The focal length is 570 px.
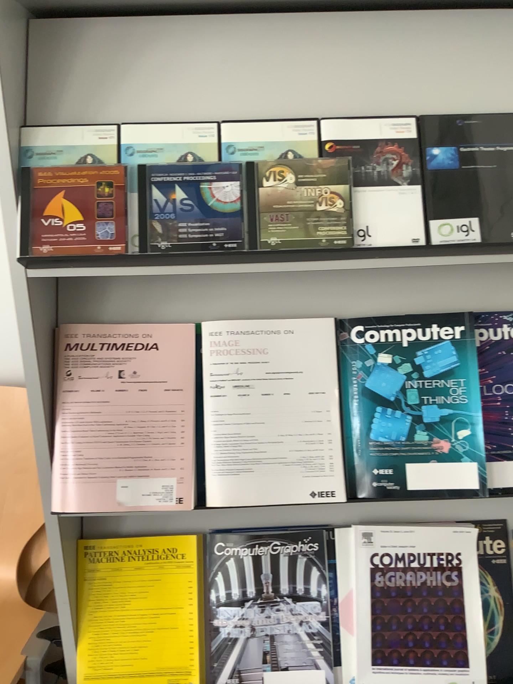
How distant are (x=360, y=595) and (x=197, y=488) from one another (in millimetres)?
347

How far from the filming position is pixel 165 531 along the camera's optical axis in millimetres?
996

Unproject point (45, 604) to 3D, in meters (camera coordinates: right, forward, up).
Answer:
(-0.46, 1.23, -0.58)

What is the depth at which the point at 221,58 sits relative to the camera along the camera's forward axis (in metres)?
0.82

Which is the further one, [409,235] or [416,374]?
[416,374]

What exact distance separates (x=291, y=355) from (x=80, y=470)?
0.35 metres

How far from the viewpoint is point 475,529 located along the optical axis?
99 cm

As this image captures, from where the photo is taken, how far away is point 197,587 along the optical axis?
0.96 metres

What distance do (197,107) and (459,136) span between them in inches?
14.4

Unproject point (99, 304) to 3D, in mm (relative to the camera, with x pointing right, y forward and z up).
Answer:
(-249, 907, 48)

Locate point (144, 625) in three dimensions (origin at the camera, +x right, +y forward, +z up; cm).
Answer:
(-19, 95, -48)

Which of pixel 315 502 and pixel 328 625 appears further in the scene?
pixel 328 625

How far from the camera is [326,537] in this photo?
972 mm

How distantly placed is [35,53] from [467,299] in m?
0.75

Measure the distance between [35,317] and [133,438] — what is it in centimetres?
23

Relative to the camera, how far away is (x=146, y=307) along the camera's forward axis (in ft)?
2.97

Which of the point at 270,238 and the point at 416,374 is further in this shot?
the point at 416,374

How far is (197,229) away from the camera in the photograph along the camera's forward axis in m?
0.75

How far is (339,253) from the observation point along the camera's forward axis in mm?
764

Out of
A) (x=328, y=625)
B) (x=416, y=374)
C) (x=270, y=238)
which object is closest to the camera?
(x=270, y=238)

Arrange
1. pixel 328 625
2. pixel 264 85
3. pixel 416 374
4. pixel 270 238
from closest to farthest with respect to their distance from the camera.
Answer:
pixel 270 238
pixel 264 85
pixel 416 374
pixel 328 625

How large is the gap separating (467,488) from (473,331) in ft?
0.78

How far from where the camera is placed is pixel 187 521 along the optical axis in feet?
3.29
